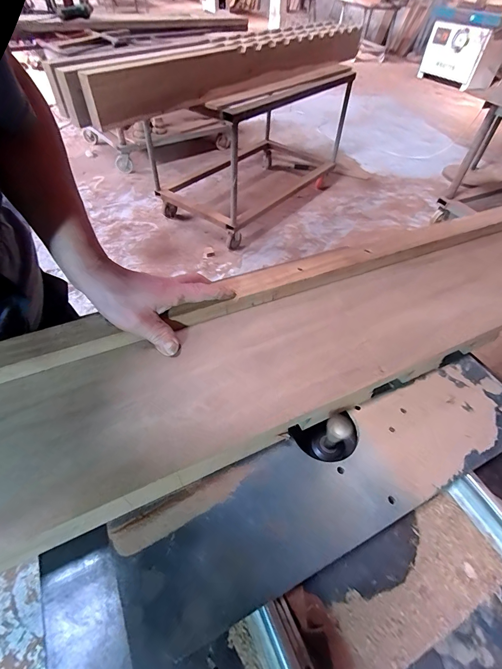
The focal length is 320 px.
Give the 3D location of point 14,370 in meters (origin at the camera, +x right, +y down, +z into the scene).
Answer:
(-0.240, 0.036, 0.326)

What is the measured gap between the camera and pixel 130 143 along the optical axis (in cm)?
221.7

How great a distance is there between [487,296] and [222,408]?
1.375 ft

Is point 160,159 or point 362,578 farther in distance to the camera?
point 160,159

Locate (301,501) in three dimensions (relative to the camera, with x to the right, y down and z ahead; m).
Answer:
(0.052, 0.169, 0.325)

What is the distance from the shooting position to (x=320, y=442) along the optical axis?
381mm

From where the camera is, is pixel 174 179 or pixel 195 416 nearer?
pixel 195 416

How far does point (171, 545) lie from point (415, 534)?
0.263 m

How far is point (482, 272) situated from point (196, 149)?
2.508 metres

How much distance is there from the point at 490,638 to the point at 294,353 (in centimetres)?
32.3

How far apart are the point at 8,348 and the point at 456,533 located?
52.1 cm

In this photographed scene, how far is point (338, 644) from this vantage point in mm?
292

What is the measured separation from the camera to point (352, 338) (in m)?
0.397

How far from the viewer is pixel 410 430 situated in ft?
1.240

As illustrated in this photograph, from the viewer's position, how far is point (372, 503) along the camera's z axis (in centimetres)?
32.6

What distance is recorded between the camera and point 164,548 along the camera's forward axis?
0.947ft

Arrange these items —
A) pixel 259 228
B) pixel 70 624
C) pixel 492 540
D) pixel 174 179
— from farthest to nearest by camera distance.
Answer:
1. pixel 174 179
2. pixel 259 228
3. pixel 492 540
4. pixel 70 624

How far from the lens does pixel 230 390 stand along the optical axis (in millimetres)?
342

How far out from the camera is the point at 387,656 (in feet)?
0.948

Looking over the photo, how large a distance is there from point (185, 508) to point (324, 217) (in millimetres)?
2174

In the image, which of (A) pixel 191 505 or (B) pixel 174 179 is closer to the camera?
(A) pixel 191 505

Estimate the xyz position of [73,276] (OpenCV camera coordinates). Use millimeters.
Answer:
(-188, -61, 339)

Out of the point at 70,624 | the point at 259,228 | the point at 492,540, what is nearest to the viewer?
the point at 70,624
